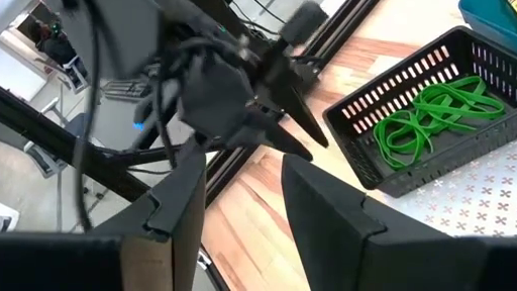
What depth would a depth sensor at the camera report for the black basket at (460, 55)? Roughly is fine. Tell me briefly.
The black basket sits 38 centimetres from the camera.
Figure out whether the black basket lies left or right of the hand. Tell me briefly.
The black basket is positioned to the gripper's right.
